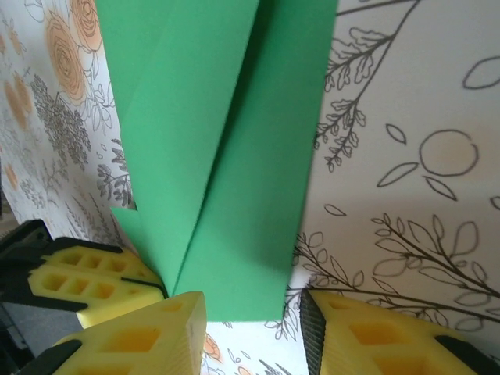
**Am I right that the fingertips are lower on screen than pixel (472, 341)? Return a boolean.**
false

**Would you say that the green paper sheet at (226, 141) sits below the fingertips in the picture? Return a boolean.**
false

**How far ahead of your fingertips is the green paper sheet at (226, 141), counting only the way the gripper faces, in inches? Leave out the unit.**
0.7

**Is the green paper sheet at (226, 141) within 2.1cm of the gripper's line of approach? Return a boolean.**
false

